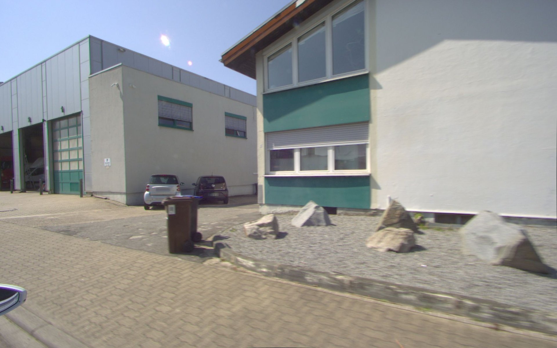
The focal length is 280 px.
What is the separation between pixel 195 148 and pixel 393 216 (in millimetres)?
14800

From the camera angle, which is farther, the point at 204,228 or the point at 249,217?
the point at 249,217

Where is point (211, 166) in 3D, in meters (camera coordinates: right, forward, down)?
(-4.52, 19.20, -0.83)

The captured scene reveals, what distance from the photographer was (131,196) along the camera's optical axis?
47.6ft

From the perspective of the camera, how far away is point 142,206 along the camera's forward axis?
13651 mm

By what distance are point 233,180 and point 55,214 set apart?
11529 mm

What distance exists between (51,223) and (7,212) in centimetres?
478

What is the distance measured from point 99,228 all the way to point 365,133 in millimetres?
7567

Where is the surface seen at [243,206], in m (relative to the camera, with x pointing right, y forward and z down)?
(-1.67, 13.55, 1.24)

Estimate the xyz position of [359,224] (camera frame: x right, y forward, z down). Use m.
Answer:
(1.94, 6.89, 1.05)

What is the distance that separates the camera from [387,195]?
770 centimetres

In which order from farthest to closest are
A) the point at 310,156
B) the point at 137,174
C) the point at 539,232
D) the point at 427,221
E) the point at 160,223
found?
the point at 137,174
the point at 310,156
the point at 160,223
the point at 427,221
the point at 539,232

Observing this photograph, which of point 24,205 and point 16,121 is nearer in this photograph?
point 24,205

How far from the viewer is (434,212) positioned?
7090 millimetres

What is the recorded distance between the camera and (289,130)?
30.6 feet

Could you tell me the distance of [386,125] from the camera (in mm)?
7644

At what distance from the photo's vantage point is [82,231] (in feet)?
22.9

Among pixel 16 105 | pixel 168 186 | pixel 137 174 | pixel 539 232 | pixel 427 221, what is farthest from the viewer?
pixel 16 105

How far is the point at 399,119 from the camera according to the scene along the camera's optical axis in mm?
7455

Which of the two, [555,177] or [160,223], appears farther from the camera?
[160,223]

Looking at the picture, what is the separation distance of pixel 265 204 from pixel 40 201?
518 inches

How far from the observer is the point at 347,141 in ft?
27.2

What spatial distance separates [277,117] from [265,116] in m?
0.51
